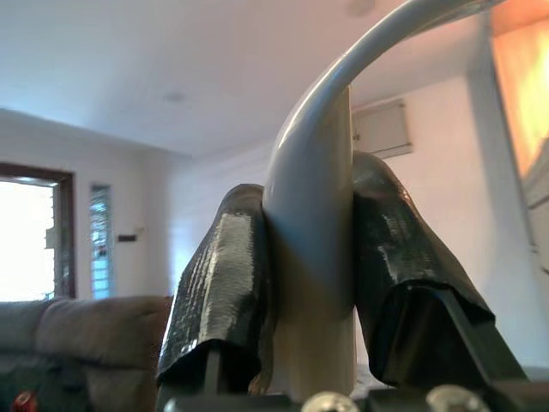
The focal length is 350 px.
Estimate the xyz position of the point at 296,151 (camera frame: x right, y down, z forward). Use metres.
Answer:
(0.005, -0.010, 0.069)

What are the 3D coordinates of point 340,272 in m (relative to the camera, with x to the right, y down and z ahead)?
(0.015, 0.015, 0.075)

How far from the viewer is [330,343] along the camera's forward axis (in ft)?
0.265

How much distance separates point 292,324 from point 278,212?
1.05 inches

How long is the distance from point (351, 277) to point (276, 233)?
20 mm

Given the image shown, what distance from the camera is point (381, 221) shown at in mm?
64

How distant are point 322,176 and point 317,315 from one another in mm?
31

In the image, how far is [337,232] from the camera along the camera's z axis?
0.236ft

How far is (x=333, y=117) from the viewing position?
0.071 meters

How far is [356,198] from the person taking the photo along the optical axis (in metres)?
0.072

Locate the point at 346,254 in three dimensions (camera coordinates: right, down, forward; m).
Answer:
(0.016, 0.011, 0.075)

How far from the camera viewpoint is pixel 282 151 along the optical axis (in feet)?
0.228

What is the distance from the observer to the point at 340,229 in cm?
7.2

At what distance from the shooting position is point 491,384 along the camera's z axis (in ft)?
0.221

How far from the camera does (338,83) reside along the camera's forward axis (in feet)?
0.224

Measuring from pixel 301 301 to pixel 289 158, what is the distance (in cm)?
3.2
